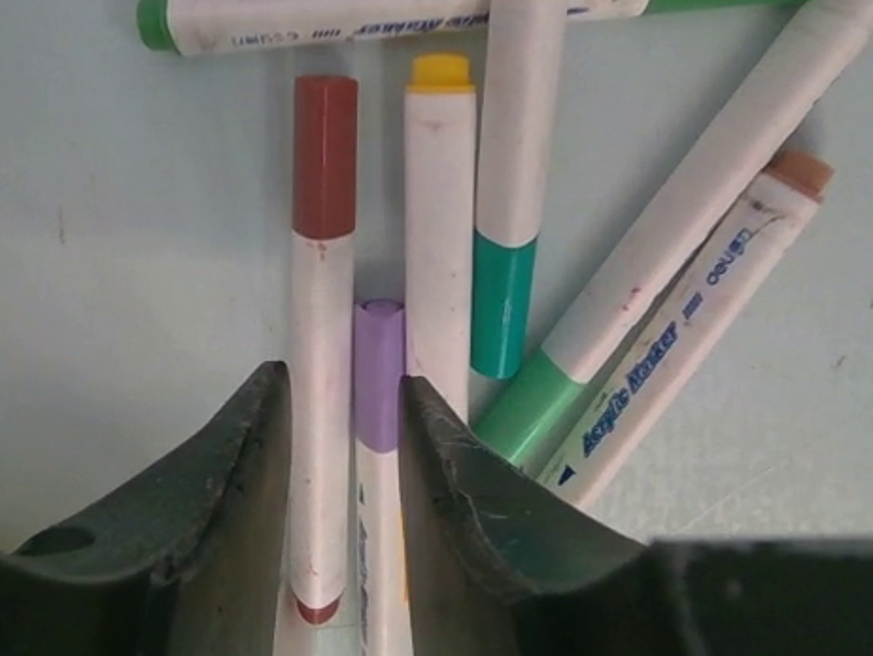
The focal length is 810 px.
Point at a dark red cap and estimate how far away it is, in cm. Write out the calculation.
Location: (322, 91)
Edge pixels: (323, 239), (327, 76)
Span in the image = sqrt((327 - 323)^2 + (239 - 76)^2) = 163 px
Physical span: about 3.1 cm
Depth = focal length * physical span / span in the image = 810 * 3.1 / 163 = 15.4 cm
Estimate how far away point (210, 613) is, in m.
0.068
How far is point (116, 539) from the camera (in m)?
0.074
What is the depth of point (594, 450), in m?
0.171
